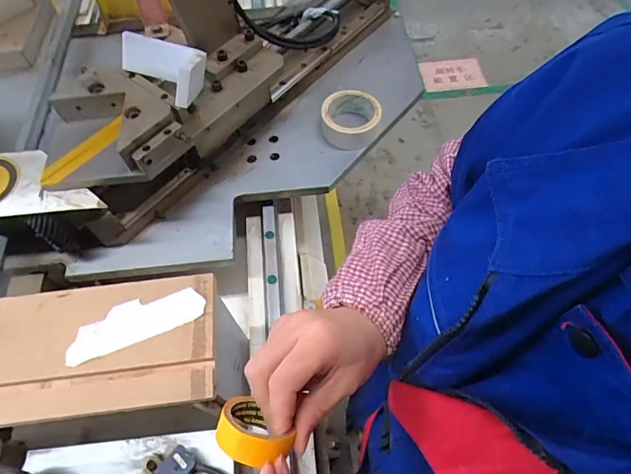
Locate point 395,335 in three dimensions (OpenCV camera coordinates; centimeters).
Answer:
(6.0, 7.4, 32.6)

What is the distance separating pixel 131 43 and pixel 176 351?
438mm

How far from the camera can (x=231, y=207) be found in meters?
0.691

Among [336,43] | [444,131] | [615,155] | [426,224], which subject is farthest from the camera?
[444,131]

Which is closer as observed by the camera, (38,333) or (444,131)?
(38,333)

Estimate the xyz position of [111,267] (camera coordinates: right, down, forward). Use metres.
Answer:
(-0.302, 0.045, 0.638)

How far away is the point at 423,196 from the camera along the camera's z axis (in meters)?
0.426

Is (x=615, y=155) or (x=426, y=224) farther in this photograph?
(x=426, y=224)

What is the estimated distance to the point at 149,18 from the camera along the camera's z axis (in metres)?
0.947

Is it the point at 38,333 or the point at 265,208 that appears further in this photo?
the point at 265,208

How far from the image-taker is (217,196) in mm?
696

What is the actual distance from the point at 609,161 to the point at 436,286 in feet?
0.406

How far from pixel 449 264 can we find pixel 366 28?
0.719 m

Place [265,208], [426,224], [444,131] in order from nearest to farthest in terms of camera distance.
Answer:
1. [426,224]
2. [265,208]
3. [444,131]

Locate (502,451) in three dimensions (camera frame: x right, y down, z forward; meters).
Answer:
(0.093, 0.106, 0.213)

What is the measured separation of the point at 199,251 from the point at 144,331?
0.201 m

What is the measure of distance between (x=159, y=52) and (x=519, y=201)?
1.802ft

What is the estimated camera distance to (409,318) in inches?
12.64

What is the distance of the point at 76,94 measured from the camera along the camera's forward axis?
592 millimetres

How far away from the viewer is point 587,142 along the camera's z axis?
0.735 feet

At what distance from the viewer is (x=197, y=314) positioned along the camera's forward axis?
46.5cm

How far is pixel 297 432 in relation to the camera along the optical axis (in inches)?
10.74

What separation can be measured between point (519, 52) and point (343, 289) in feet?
7.054
